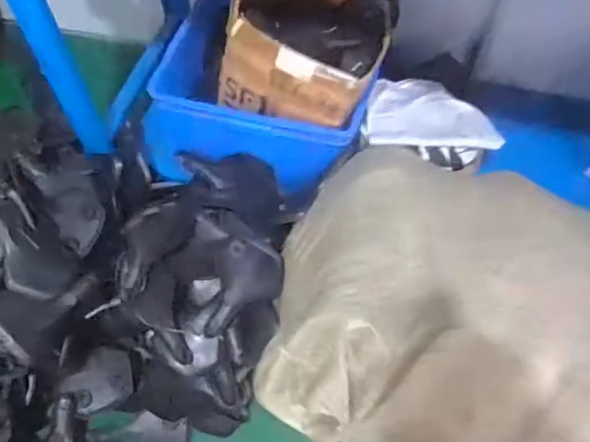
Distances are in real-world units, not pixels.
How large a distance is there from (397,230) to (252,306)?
1.275 ft

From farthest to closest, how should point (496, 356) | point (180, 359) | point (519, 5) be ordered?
point (519, 5) > point (180, 359) > point (496, 356)

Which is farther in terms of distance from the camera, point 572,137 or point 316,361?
point 572,137

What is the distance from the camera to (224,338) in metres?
1.174

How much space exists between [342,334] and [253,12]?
83.8cm

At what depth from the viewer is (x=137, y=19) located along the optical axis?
6.761ft

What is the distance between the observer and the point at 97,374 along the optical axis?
114.3 centimetres

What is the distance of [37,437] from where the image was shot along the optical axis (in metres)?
1.101

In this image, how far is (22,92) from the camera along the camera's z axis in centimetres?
172.4

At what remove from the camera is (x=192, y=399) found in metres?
1.190

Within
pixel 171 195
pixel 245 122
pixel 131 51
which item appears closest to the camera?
pixel 245 122

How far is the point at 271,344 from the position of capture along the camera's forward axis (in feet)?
3.086

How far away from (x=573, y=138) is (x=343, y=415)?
109.7 centimetres

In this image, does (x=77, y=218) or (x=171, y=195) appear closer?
(x=77, y=218)

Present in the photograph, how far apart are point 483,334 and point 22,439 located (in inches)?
38.24

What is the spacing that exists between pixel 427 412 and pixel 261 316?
1.354ft

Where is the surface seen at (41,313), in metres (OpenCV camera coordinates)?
(-0.555, 0.206, 1.103)

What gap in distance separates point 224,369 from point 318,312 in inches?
15.98

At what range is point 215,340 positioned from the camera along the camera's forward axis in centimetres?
117.1

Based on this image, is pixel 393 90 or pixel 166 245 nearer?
pixel 166 245

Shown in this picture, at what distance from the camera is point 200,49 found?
146.4 centimetres

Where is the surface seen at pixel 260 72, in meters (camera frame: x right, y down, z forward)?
(-0.075, -0.311, 1.142)

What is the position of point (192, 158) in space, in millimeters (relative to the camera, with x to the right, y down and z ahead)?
(-274, -160, 1386)
